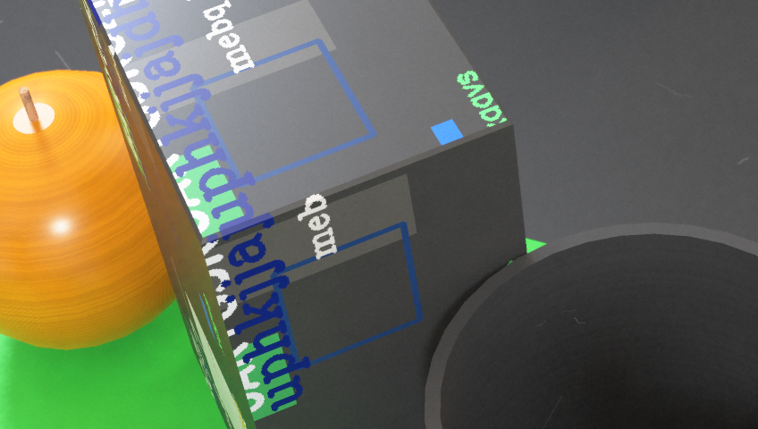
the surface at (720, 203) depth (inches) = 59
the surface at (199, 323) observed depth (inches) = 17
estimated depth of the surface at (240, 171) (inches) = 14
distance from the surface at (199, 323) to the surface at (384, 187) (inches) = 4
measured depth of the surface at (333, 190) (inches) = 14
distance from camera to the surface at (341, 33) (inches) = 15
